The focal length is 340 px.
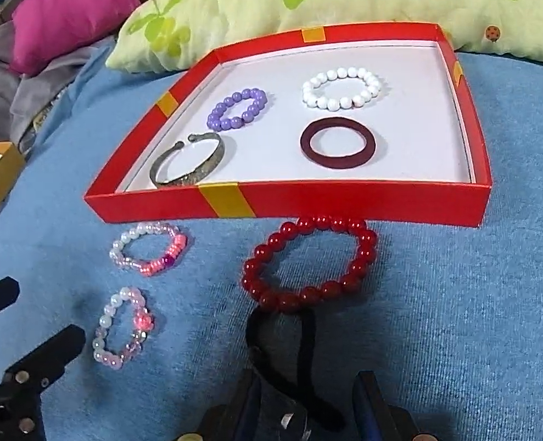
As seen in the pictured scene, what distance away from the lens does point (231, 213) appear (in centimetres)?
19.9

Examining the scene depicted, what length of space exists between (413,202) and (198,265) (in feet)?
0.39

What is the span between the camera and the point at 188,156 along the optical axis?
0.27 metres

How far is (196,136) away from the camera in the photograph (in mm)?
274

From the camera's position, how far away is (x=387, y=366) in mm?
120

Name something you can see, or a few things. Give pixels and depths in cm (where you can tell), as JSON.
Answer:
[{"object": "black band", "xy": [281, 342]}, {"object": "red box", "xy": [287, 202], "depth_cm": 17.9}]

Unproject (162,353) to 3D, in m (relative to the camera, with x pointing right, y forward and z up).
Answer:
(-0.057, 0.157, -0.065)

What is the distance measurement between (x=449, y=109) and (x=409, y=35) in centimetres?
14.9

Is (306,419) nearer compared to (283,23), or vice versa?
(306,419)

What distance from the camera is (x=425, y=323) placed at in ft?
0.42

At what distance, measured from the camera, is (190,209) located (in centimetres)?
20.7

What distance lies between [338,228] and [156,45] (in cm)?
40.3

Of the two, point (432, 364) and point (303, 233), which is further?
point (303, 233)

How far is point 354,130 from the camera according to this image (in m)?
0.22

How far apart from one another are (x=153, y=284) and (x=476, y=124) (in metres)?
0.21

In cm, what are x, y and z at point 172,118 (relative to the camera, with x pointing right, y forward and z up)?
(-10.0, 32.5, 10.7)

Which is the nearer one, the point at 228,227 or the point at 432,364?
the point at 432,364

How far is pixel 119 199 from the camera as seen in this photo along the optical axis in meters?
0.22
